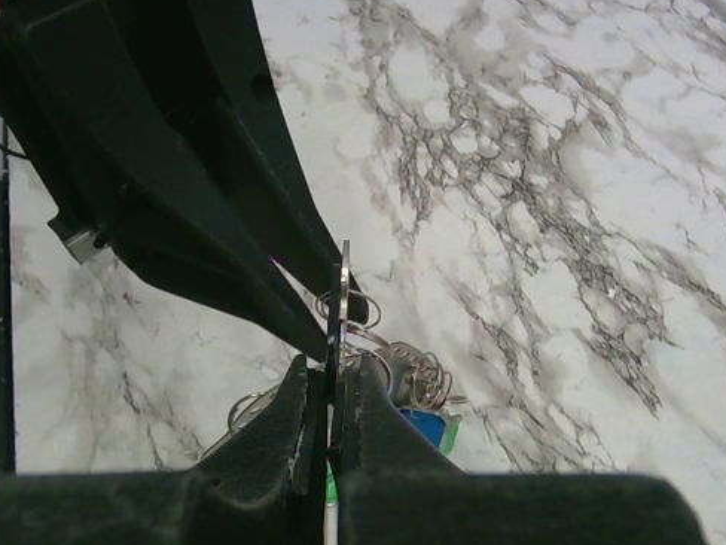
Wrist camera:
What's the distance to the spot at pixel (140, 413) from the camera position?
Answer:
roughly 0.35 metres
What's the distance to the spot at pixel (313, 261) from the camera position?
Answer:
roughly 0.19 metres
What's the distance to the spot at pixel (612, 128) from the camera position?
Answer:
roughly 0.51 metres
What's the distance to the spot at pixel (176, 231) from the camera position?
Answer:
roughly 0.19 metres
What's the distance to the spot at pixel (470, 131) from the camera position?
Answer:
roughly 0.50 metres
